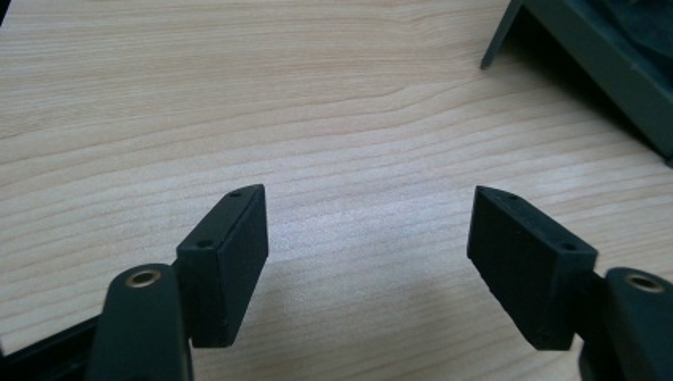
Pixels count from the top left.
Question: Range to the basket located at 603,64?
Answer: From the viewpoint of this photo, the basket located at 603,64 is 5.4 in away.

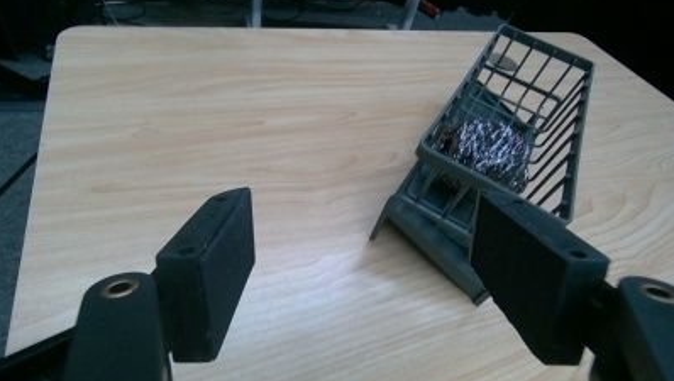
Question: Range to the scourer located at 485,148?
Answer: From the viewpoint of this photo, the scourer located at 485,148 is 9.6 in away.

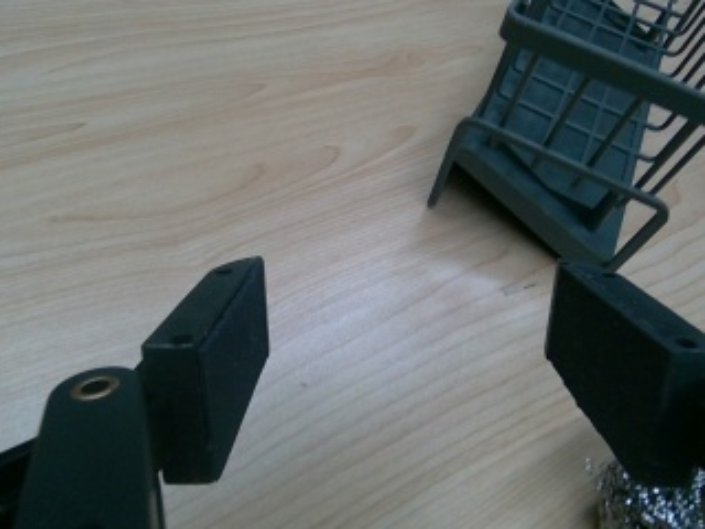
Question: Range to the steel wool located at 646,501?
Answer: From the viewpoint of this photo, the steel wool located at 646,501 is 6.1 in away.

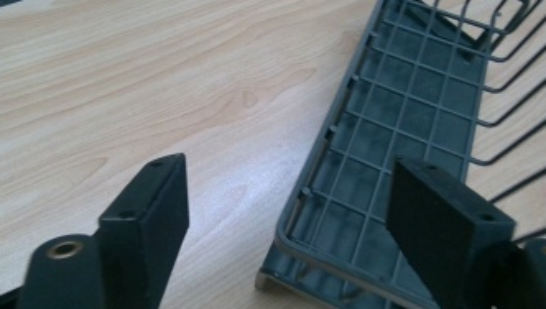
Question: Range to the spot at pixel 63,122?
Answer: From the viewpoint of this photo, the spot at pixel 63,122 is 9.2 in away.

